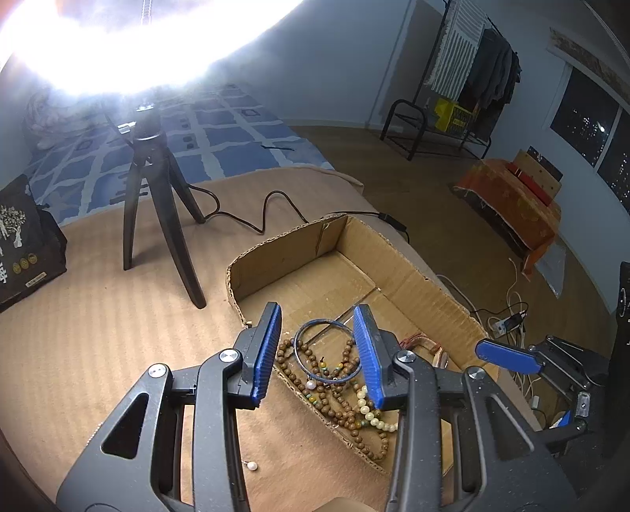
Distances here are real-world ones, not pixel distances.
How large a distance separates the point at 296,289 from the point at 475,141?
2.905 m

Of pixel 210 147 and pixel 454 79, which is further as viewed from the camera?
pixel 454 79

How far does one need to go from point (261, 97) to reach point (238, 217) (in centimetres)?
130.2

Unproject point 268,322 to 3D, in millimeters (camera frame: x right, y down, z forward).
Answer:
(-20, 32, 100)

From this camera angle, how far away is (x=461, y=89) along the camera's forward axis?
4.441ft

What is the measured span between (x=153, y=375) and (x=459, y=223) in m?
1.340

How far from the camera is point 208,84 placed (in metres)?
1.005

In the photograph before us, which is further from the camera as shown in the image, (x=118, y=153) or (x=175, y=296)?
(x=118, y=153)

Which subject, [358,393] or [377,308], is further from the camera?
[377,308]

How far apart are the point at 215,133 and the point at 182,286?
0.475 meters

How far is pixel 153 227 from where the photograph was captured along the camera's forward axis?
0.940ft

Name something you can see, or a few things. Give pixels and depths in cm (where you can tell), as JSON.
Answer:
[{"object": "thin blue bangle", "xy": [301, 364]}, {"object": "brown bead bracelets", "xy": [338, 397]}, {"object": "loose pearl", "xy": [252, 466]}, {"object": "cardboard box", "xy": [275, 259], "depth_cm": 24.7}, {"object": "black tripod", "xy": [169, 220], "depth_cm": 18.9}]

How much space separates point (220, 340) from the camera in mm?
214

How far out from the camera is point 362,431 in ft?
0.557

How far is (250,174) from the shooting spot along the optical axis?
16.09 inches

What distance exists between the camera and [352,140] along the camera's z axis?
155.0cm

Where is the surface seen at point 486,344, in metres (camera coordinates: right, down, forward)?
(0.130, 0.074, 0.141)

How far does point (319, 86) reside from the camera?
54.35 inches
